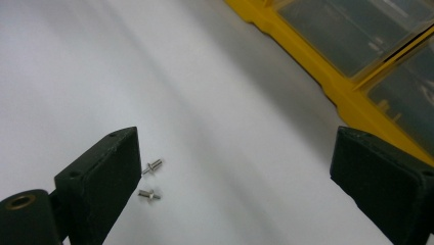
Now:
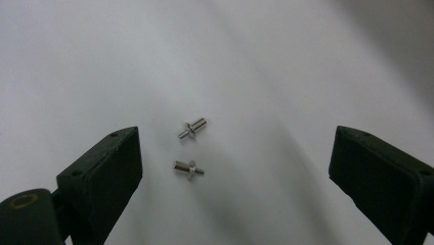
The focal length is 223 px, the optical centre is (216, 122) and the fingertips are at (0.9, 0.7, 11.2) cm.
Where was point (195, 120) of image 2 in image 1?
[154, 161]
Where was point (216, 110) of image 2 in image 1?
[170, 153]
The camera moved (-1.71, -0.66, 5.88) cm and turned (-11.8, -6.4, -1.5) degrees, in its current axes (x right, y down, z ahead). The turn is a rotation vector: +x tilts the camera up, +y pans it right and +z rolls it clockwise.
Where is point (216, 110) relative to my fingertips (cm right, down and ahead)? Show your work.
In image 1: (170, 153)
Lens distortion: small
With the camera's turn undone = (170, 153) rotated by (11.8, 6.4, 1.5) degrees = (196, 106)
Shift in x = 196 - 216 = -20 px
Pixels from centre = 196 - 216 = -20 px
Depth = (focal length · move right - pixels from centre · move ahead) / shift = (223 · (-1.71) - (-20) · 5.88) / (-20) = (-381.33 - (-117.6)) / (-20) = -263.73 / (-20) = 13.2 cm
Right of the camera = (x - centre x) · depth / focal length = (216 - 216) · 13.2 / 223 = 0.0 cm
Down from the camera = (y - centre y) · depth / focal length = (110 - 122) · 13.2 / 223 = -0.7 cm
Offset = (right, down, depth) - fingertips = (0.0, -0.7, 13.2) - (0.9, 0.7, 11.2) = (-0.9, -1.4, 2.0) cm
Is that point where the fingertips would close? no
